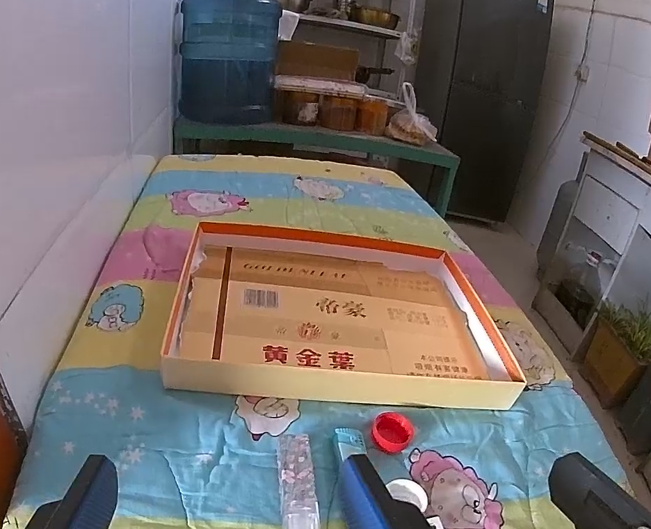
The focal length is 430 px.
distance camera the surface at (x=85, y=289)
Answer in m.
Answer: 0.371
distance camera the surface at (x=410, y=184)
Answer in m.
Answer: 2.454
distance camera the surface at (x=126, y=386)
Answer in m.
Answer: 0.278
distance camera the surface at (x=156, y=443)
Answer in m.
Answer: 0.244
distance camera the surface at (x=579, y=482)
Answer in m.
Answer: 0.107
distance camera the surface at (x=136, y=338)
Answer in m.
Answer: 0.327
